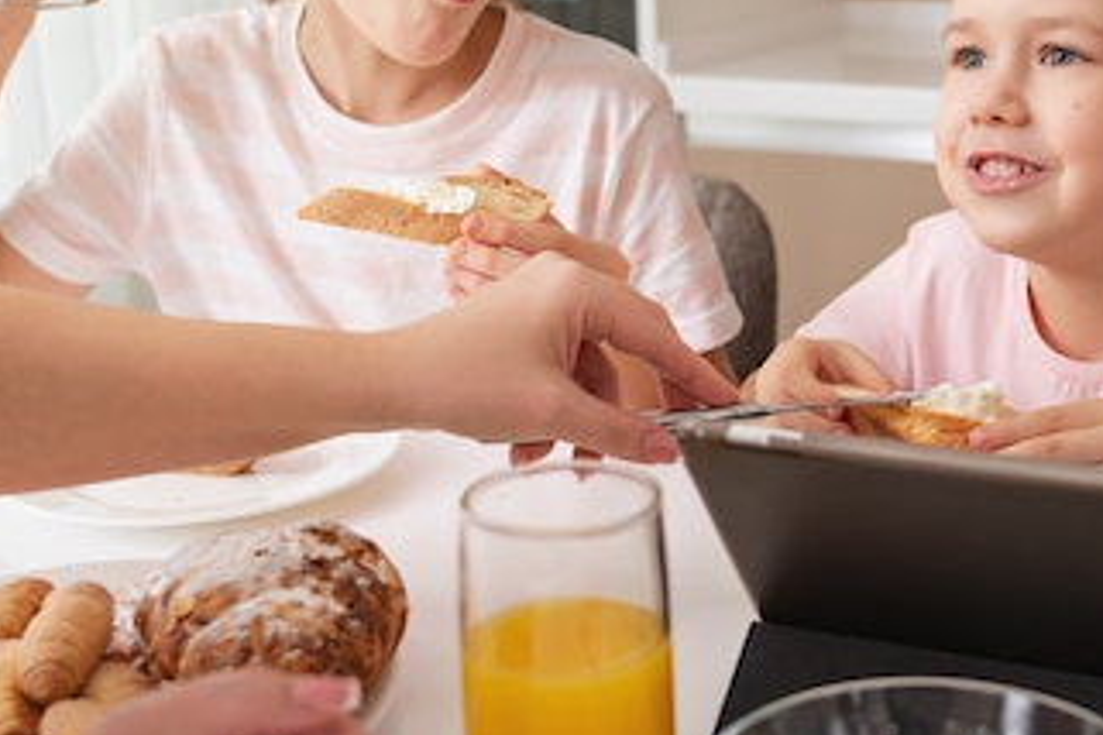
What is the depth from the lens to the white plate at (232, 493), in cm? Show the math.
Opposite edges: (21, 505), (402, 435)
Actual size across the view ≈ 26.7 cm
Size in the image = √((402 − 21)² + (505 − 435)²) = 387 px
Focal length ≈ 1840 px
Distance from the camera = focal length × actual size / size in the image = 1840 × 26.7 / 387 = 126.9 cm
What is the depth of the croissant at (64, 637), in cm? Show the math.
Opposite edges: (103, 585), (27, 699)
Actual size across the view ≈ 6.7 cm
Size in the image = √((103 − 27)² + (699 − 585)²) = 137 px
Distance from the camera = focal length × actual size / size in the image = 1840 × 6.7 / 137 = 90.0 cm
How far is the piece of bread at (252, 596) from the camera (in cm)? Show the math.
Opposite edges: (133, 602), (408, 617)
Actual size across the view ≈ 14.0 cm
Size in the image = √((408 − 133)² + (617 − 602)²) = 275 px
Distance from the camera = focal length × actual size / size in the image = 1840 × 14.0 / 275 = 93.7 cm
